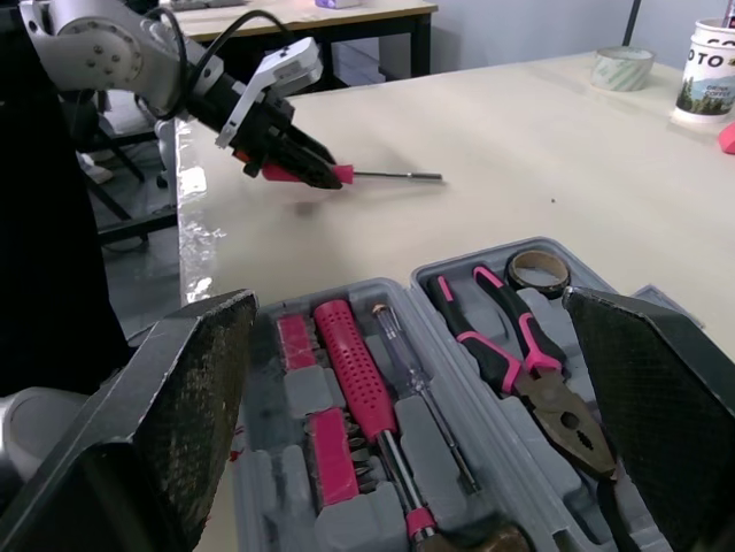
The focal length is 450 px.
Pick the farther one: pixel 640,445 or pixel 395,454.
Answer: pixel 395,454
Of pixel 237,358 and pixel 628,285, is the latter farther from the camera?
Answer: Yep
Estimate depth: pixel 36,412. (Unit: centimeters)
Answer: 31.3
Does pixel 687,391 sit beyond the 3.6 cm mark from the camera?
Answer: Yep
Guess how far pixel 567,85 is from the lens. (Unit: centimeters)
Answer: 65.1
